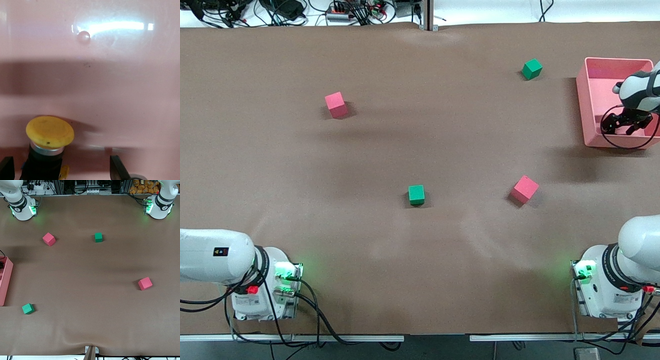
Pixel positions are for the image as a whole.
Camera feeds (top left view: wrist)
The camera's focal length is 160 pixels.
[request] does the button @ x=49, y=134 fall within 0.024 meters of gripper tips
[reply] No.
